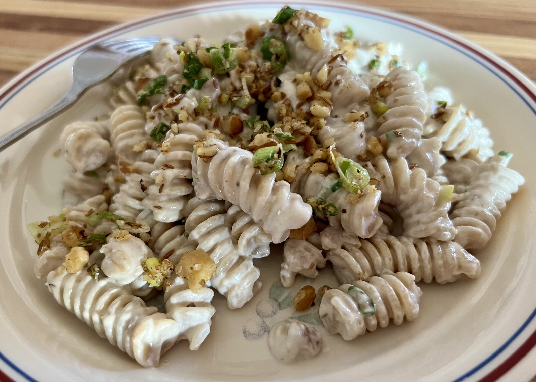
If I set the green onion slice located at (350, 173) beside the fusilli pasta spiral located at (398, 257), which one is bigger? the fusilli pasta spiral
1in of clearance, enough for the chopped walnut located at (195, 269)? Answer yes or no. yes
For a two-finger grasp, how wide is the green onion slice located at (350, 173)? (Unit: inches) ~0.3in
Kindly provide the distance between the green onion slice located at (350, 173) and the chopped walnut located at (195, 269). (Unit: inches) ~2.1in
